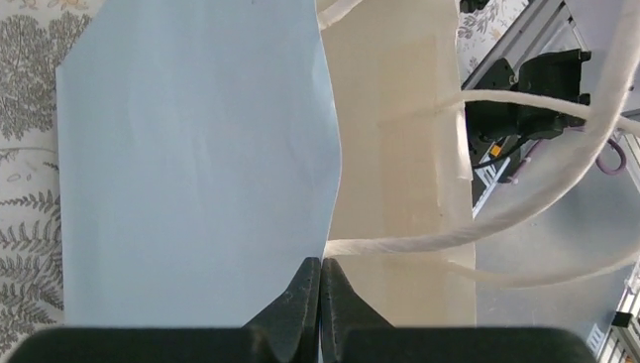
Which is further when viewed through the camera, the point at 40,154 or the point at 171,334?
the point at 40,154

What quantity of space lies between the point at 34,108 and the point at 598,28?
0.816 metres

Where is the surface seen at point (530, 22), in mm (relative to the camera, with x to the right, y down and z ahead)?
(330, -248, 670)

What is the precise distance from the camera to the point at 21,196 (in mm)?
325

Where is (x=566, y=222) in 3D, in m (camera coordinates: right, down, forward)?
(0.400, 0.067, 0.676)

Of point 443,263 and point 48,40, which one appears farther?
point 48,40

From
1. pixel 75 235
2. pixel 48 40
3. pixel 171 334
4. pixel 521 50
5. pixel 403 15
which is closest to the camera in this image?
pixel 171 334

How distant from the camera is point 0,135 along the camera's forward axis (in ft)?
1.060

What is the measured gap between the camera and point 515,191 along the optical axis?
0.615 meters

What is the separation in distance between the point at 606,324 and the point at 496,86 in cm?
47.1

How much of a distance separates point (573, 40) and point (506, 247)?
39.6 centimetres

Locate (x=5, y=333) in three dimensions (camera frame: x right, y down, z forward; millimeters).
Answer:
(-233, 113, 310)

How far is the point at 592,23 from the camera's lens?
0.719 m

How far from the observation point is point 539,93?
46.3 centimetres

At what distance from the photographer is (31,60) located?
33.8cm

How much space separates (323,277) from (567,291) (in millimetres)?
689

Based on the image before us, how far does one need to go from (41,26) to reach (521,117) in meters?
0.478

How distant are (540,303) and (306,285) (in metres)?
0.637

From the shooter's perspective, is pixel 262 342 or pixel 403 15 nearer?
pixel 262 342

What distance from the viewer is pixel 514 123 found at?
1.692 feet

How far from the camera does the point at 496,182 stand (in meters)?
0.595

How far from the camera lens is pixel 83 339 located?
0.112ft

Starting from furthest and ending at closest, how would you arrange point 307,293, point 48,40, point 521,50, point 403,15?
point 521,50 > point 48,40 > point 403,15 > point 307,293
